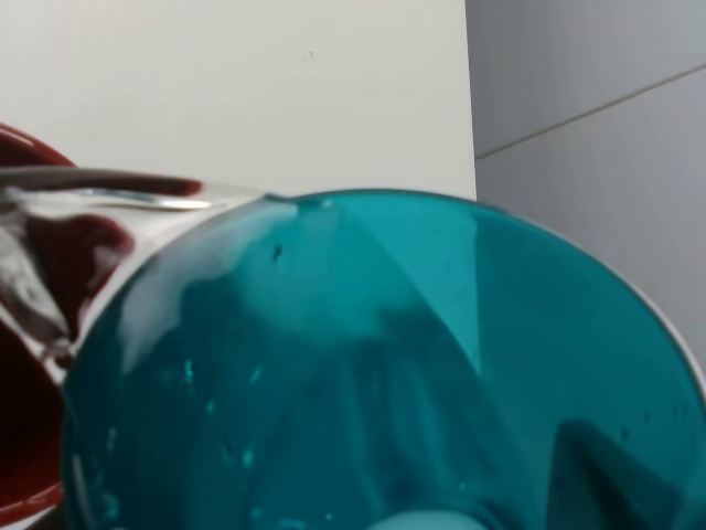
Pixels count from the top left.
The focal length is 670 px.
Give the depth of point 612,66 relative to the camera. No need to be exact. Close to 52 centimeters.
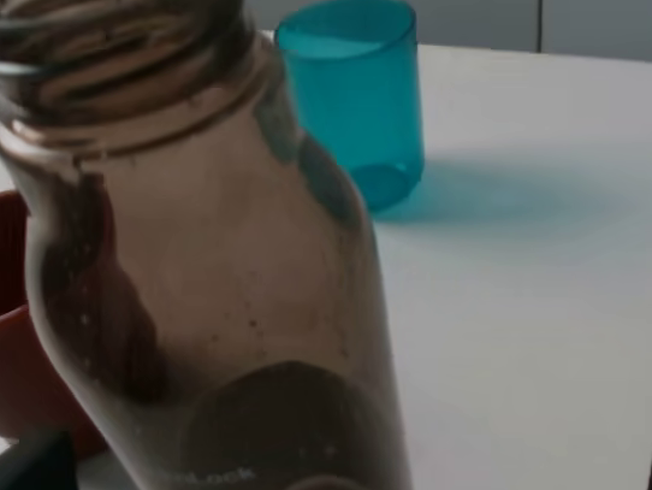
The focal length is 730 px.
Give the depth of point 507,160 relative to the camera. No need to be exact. Close to 40 centimeters.
